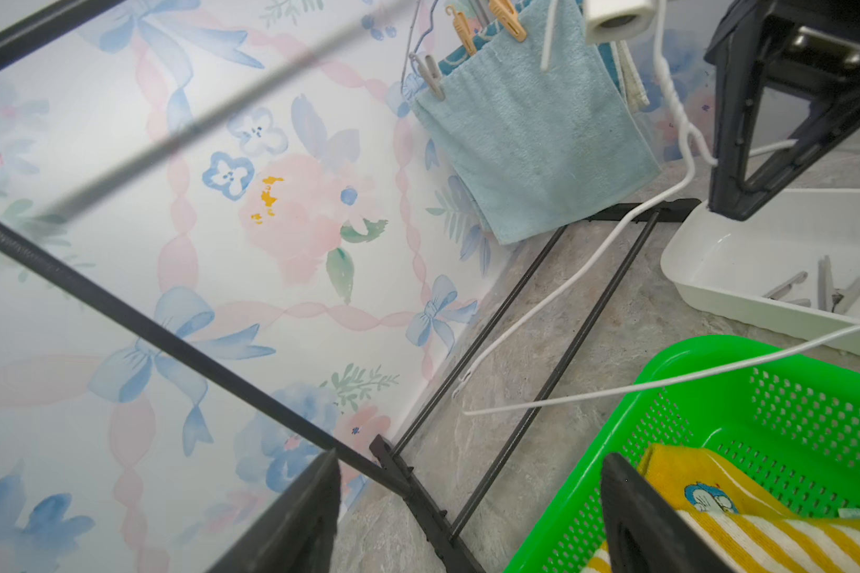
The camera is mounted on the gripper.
**Question:** In a right-to-left scan of the image, is the yellow towel located at <752, 530> met before or after the midpoint?
**Answer:** Before.

**Question:** Does moving the green plastic basket located at <832, 436> to the image centre require increasing its x-coordinate?
**Answer:** No.

**Question:** Moving the yellow towel located at <752, 530> away from the photo's centre by pulling: which side is the puller on, left or right?
**Answer:** Right.

